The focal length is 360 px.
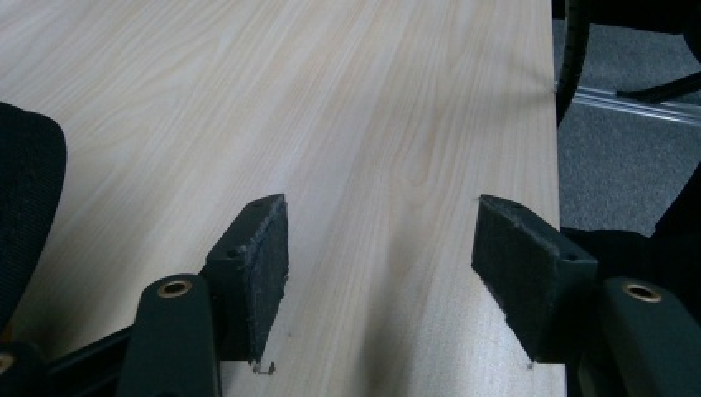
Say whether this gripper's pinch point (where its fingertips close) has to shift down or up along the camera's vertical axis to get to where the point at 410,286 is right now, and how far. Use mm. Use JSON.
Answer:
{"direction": "down", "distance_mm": 32}

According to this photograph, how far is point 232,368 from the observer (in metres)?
0.135

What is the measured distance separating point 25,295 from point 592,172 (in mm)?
1198

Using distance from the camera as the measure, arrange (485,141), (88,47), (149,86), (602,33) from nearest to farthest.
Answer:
(485,141)
(149,86)
(88,47)
(602,33)

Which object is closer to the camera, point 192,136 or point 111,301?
point 111,301

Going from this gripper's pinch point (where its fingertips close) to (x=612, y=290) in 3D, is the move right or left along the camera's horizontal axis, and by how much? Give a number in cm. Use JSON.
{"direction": "right", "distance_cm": 3.7}

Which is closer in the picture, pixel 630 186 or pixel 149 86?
pixel 149 86

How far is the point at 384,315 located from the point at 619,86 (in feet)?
4.802

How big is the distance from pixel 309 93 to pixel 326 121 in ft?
0.091

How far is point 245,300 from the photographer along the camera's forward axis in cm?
7.1

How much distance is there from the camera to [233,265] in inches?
2.72

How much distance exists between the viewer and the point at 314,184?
0.610 feet

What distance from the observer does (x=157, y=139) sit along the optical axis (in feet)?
0.670

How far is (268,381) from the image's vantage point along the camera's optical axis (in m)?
0.133

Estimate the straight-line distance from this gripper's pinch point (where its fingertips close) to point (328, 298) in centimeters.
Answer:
5.6

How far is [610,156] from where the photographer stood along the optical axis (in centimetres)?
104.5

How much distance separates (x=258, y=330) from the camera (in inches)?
2.98

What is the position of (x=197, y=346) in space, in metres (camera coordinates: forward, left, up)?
(0.053, 0.023, -0.022)

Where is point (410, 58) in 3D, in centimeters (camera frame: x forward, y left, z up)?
(24.9, -4.3, 9.7)

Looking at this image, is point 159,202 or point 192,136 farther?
point 192,136

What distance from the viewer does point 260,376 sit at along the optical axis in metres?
0.134

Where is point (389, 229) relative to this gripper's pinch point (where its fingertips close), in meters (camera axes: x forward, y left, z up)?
(0.058, -0.009, -0.008)

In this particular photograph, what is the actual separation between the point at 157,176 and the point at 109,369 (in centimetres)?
14.6

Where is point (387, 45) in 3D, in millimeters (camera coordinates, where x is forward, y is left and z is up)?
(257, -28, 110)

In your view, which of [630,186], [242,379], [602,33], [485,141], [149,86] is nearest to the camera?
[242,379]

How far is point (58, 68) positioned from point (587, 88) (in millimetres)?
1429

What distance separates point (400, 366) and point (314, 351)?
0.110ft
